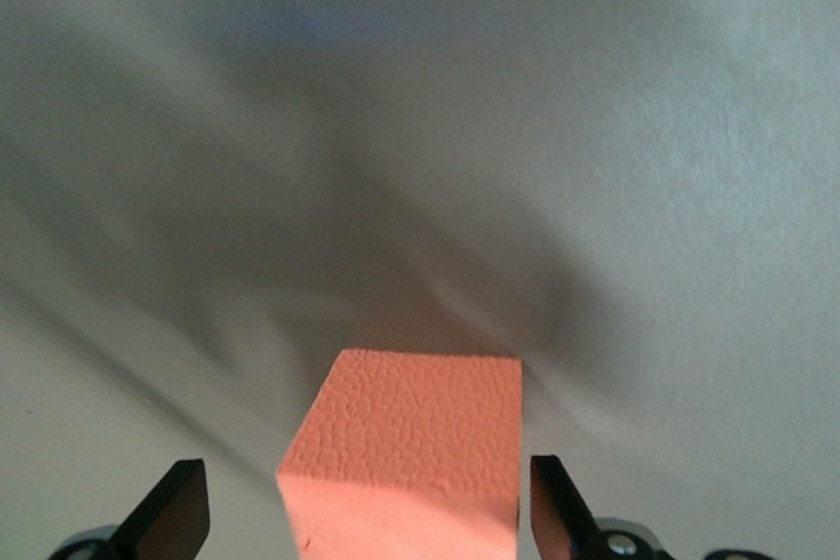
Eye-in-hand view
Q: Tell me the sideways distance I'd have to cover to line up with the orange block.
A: right: 0.8 cm
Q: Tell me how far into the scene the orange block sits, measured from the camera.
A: 13.2 cm
